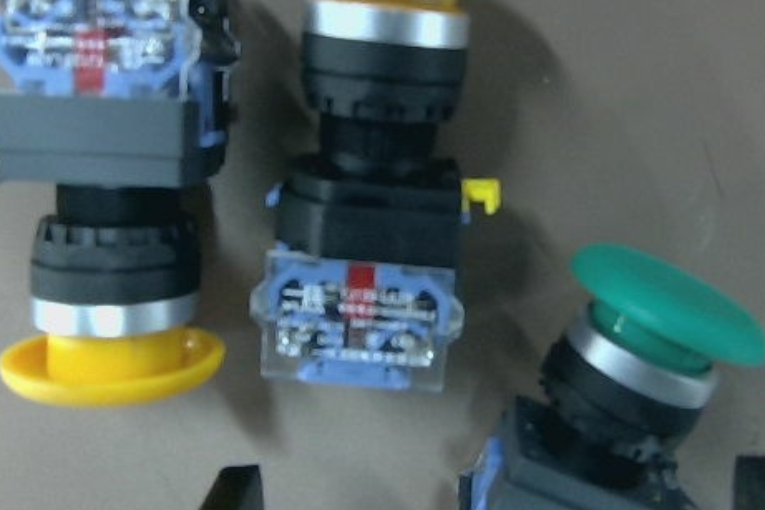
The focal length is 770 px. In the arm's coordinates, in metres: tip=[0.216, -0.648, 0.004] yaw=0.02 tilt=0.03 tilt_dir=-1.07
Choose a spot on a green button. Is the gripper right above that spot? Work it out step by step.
Green button: pixel (651, 308)
Spot straight below the gripper: (492, 478)
Error right in the image ≈ 0.025 m
Error up in the image ≈ 0.044 m
Image right, in the arm's axes = (cos(yaw), sin(yaw)) = (cos(0.02), sin(0.02)) = (1.000, 0.020)
Image up, in the arm's axes = (-sin(yaw), cos(yaw)) = (-0.020, 1.000)
Move = error right × image right + error up × image up = 0.025 × (1.000, 0.020) + 0.044 × (-0.020, 1.000) = (0.024, 0.044) m
Goal = tip + move = (0.216, -0.648) + (0.024, 0.044) = (0.240, -0.604) m
Distance to move = √(0.024² + 0.044²) = 0.050 m
Lined up (within 0.02 m)? 0.050 ≥ 0.02, so no
